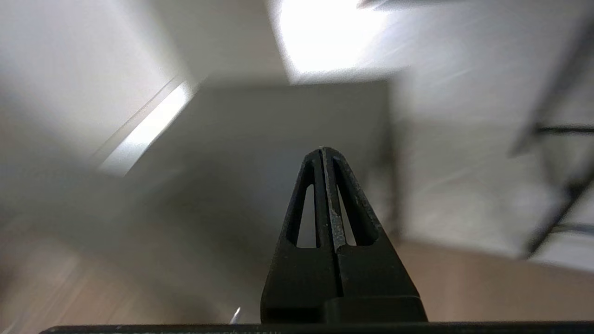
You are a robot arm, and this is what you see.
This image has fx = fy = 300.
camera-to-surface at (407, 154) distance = 1.160 meters.
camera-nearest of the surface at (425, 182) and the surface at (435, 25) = The surface at (425, 182).
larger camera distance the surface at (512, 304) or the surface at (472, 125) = The surface at (472, 125).
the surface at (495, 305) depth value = 0.727 meters.
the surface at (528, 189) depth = 0.908 meters.
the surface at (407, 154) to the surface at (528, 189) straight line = 0.397 meters.
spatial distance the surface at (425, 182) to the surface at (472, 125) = 0.336 meters.
